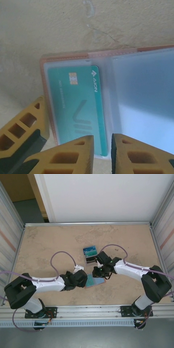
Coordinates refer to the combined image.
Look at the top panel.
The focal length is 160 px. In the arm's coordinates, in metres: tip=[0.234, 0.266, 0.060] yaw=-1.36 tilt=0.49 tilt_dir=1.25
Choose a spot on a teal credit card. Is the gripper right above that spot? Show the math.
Teal credit card: at (78, 109)
Where the gripper would land: (125, 115)
Gap right in the image ≈ -0.046 m
Gap up in the image ≈ -0.003 m
Image right, in the arm's axes = (cos(yaw), sin(yaw)) = (cos(-1.36), sin(-1.36)) = (0.209, -0.978)
Image up, in the arm's axes = (-sin(yaw), cos(yaw)) = (0.978, 0.209)
Move = gap right · image right + gap up · image up = -0.046 · (0.209, -0.978) + (-0.003) · (0.978, 0.209) = (-0.013, 0.044) m
New position = tip + move = (0.234, 0.266) + (-0.013, 0.044) = (0.221, 0.310) m
Distance to move = √((-0.013)² + 0.044²) = 0.046 m
Lined up (within 0.02 m)? 0.046 ≥ 0.02, so no
